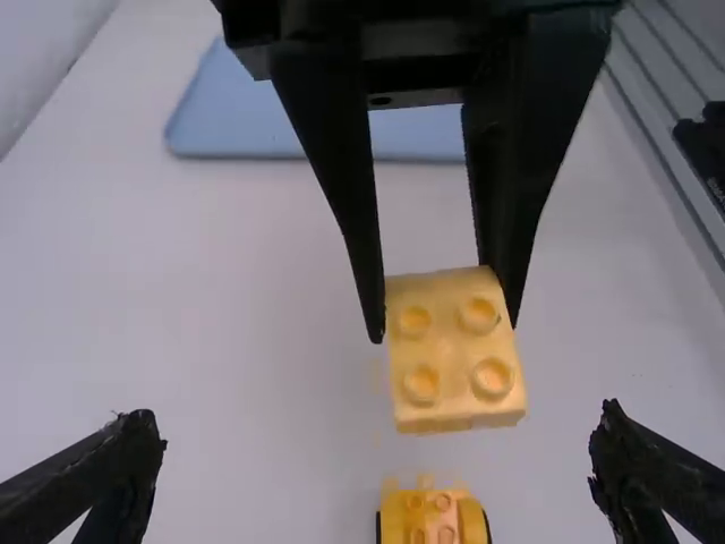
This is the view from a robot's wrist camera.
Should the end effector go left or right so it's aligned with the block seen at (457,376)?
(A) right (B) left

(A)

